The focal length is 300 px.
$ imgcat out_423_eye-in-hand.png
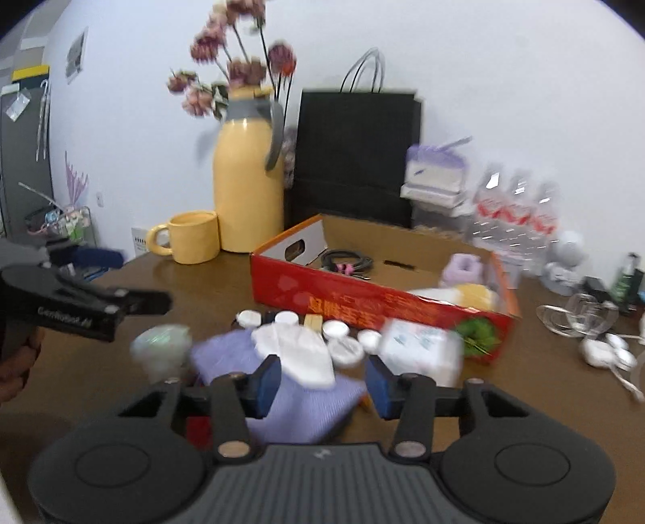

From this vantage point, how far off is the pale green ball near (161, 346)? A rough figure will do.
239 mm
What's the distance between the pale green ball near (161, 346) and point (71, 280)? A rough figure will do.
125 mm
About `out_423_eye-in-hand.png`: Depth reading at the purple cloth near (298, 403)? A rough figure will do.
224 mm
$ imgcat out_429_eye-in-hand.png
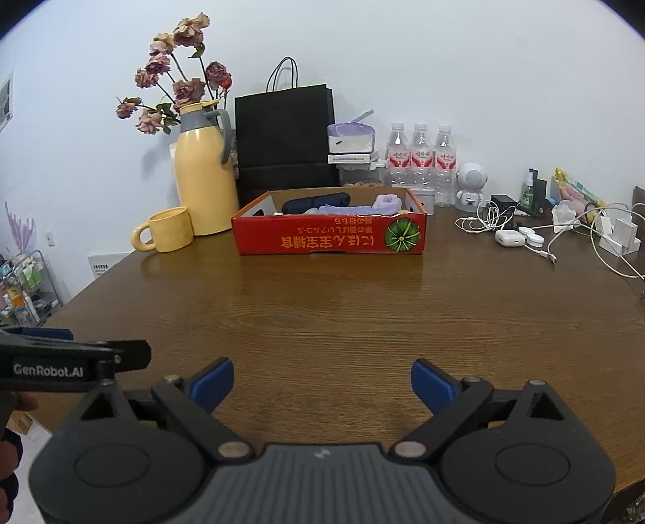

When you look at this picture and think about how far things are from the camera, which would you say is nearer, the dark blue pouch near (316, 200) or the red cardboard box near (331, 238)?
the red cardboard box
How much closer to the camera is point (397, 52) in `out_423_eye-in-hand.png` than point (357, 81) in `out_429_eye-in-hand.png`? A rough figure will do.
163 mm
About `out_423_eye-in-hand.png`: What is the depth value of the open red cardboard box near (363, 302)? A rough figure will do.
337 mm
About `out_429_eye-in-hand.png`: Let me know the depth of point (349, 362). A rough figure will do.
281 mm
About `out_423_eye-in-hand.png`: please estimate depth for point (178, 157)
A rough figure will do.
886 mm
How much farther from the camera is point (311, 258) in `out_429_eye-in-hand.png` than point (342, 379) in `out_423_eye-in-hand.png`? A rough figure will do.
235 mm
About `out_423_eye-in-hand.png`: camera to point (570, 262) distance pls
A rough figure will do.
462 mm
